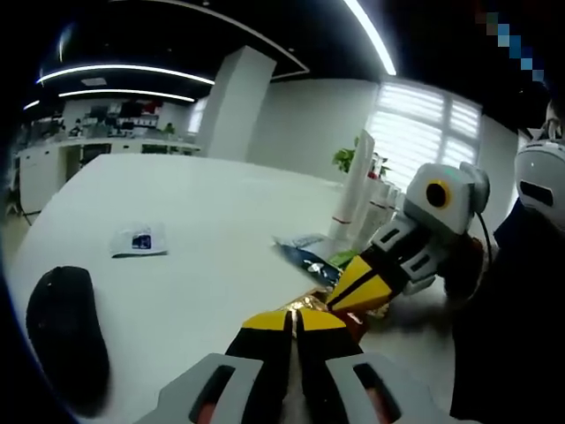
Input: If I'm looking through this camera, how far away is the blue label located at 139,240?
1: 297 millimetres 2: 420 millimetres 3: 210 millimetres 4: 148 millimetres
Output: 4
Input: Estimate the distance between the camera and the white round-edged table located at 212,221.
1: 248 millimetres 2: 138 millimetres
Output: 1
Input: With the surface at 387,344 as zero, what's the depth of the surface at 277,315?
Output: -23 millimetres
